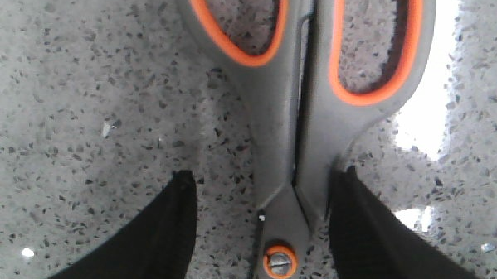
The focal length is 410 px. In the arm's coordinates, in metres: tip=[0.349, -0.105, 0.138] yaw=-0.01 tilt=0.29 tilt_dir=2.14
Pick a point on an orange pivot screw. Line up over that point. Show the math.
Orange pivot screw: at (280, 262)
Where the gripper would land: (270, 186)
Offset right in the picture ≈ 0.004 m
Offset up in the picture ≈ -0.024 m
Picture right, in the arm's axes = (cos(yaw), sin(yaw)) = (cos(-0.01), sin(-0.01)) = (1.000, -0.010)
Picture up, in the arm's axes = (-sin(yaw), cos(yaw)) = (0.010, 1.000)
Move = offset right × picture right + offset up × picture up = 0.004 × (1.000, -0.010) + (-0.024) × (0.010, 1.000) = (0.004, -0.024) m
Goal = tip + move = (0.349, -0.105) + (0.004, -0.024) = (0.353, -0.129) m
Length of the move = √(0.004² + (-0.024)²) = 0.024 m
Lined up before the move (within 0.02 m)? 0.024 ≥ 0.02, so no
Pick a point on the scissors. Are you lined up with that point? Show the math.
Scissors: at (275, 102)
Where the gripper would land: (270, 186)
Offset right in the picture ≈ 0.001 m
Offset up in the picture ≈ 0.027 m
Picture right, in the arm's axes = (cos(yaw), sin(yaw)) = (cos(-0.01), sin(-0.01)) = (1.000, -0.010)
Picture up, in the arm's axes = (-sin(yaw), cos(yaw)) = (0.010, 1.000)
Move = offset right × picture right + offset up × picture up = 0.001 × (1.000, -0.010) + 0.027 × (0.010, 1.000) = (0.001, 0.027) m
Goal = tip + move = (0.349, -0.105) + (0.001, 0.027) = (0.350, -0.078) m
Length of the move = √(0.001² + 0.027²) = 0.027 m
Lined up (within 0.02 m)? 0.027 ≥ 0.02, so no
